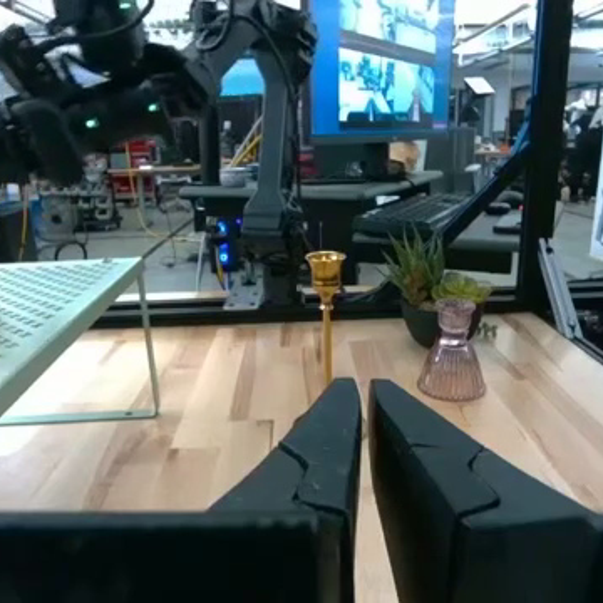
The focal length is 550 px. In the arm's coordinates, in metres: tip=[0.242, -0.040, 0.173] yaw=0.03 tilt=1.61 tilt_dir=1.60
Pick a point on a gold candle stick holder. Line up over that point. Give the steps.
Gold candle stick holder: at (327, 260)
Spot straight below the gripper: below the image
Gap right in the image ~ -0.003 m
Gap up in the image ~ 0.298 m
Image right, in the arm's axes = (cos(yaw), sin(yaw)) = (cos(0.03), sin(0.03)) = (1.000, 0.030)
Image up, in the arm's axes = (-sin(yaw), cos(yaw)) = (-0.030, 1.000)
Move = gap right * image right + gap up * image up = -0.003 * (1.000, 0.030) + 0.298 * (-0.030, 1.000) = (-0.012, 0.298) m
Target = tip + move = (0.242, -0.040) + (-0.012, 0.298) = (0.230, 0.258) m
Length of the move = sqrt((-0.012)**2 + 0.298**2) = 0.298 m
Already lined up (within 0.02 m)? 0.298 >= 0.02, so no
